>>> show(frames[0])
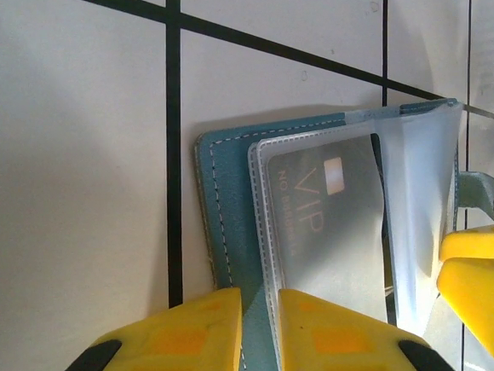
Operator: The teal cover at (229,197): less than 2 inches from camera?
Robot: no
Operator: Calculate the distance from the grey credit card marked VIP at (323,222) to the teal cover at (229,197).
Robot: 1.3 inches
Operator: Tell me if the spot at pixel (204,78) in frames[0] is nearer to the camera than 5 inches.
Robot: yes
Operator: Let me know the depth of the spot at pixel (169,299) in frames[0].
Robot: 3.3 inches
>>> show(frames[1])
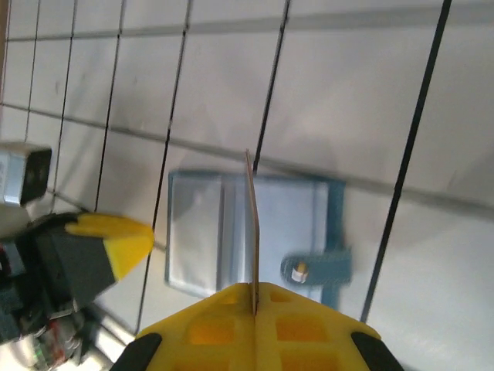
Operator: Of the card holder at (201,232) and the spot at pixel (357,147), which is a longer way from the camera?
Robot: the card holder at (201,232)
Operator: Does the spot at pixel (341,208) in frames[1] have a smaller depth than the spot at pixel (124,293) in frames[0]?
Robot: no
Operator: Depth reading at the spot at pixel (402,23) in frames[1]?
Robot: 6.9 inches
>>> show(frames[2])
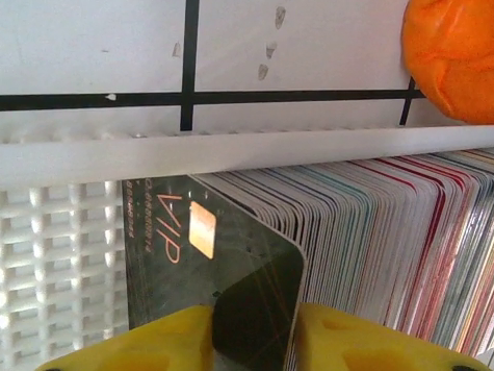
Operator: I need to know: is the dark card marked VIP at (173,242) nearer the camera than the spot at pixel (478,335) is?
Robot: yes
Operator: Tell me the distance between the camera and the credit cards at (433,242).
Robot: 4.4 inches
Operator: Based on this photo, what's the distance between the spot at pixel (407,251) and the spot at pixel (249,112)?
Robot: 2.5 inches
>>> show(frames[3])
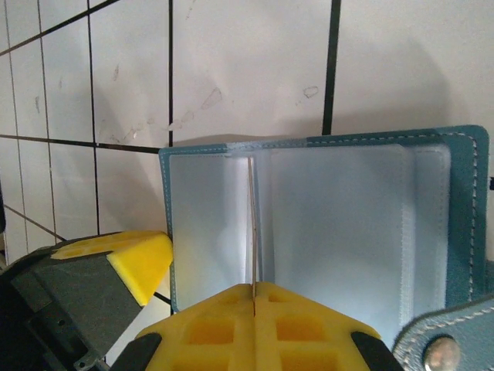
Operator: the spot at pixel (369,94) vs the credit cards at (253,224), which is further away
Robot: the credit cards at (253,224)
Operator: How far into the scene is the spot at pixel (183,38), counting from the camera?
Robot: 6.6 inches
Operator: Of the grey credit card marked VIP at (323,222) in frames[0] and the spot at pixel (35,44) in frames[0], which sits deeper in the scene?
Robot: the grey credit card marked VIP at (323,222) in frames[0]
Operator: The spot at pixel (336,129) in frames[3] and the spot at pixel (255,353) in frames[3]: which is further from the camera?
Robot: the spot at pixel (336,129) in frames[3]
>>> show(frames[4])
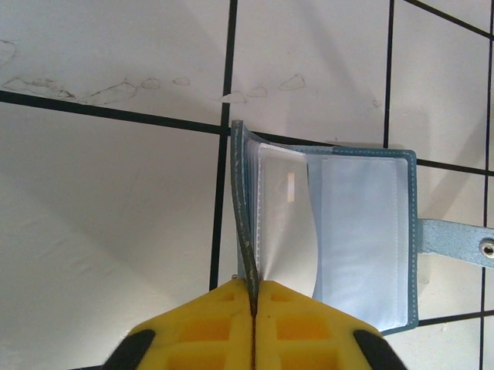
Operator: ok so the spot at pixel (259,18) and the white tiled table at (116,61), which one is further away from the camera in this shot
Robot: the spot at pixel (259,18)
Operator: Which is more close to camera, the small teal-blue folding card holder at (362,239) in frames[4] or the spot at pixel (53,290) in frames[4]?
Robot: the spot at pixel (53,290) in frames[4]
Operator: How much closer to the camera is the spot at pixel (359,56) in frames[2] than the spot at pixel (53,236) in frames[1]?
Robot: 2.6 inches
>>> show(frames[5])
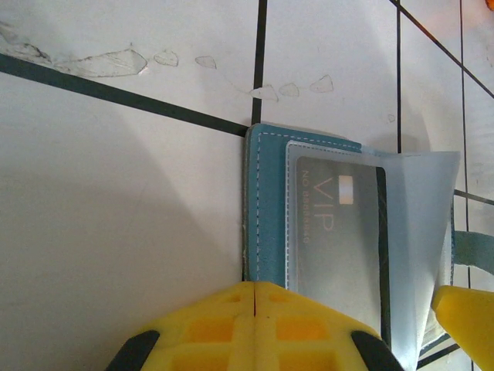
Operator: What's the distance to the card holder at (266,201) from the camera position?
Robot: 3.8 inches
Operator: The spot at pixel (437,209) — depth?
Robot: 5.7 inches
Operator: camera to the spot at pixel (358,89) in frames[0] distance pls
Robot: 5.2 inches
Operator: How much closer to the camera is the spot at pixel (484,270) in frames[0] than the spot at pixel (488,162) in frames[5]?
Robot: 5.4 inches
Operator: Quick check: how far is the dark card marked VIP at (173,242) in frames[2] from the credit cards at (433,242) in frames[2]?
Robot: 2.7 inches
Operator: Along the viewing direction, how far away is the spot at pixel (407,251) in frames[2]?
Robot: 4.2 inches
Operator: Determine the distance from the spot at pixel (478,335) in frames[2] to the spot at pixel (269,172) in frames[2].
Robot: 4.8 inches
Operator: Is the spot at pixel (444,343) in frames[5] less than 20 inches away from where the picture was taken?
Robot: yes
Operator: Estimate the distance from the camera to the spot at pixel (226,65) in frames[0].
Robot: 3.6 inches
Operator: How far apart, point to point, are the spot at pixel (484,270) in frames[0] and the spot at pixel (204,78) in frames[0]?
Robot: 4.7 inches
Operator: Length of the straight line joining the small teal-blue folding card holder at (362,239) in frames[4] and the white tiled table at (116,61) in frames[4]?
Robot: 5.6 inches
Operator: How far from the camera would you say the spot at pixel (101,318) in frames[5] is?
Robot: 2.8 inches
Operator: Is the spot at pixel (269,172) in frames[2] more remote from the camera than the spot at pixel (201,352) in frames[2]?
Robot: yes
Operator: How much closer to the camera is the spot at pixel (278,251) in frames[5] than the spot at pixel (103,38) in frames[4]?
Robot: 0.8 inches
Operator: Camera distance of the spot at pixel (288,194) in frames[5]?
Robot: 4.0 inches
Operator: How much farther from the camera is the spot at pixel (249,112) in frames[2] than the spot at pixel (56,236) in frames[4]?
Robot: 0.8 inches
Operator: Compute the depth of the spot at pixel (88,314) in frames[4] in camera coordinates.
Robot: 4.6 inches
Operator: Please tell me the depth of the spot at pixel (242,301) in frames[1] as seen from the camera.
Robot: 3.1 inches
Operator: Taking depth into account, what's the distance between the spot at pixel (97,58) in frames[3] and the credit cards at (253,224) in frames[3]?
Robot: 7.2 inches
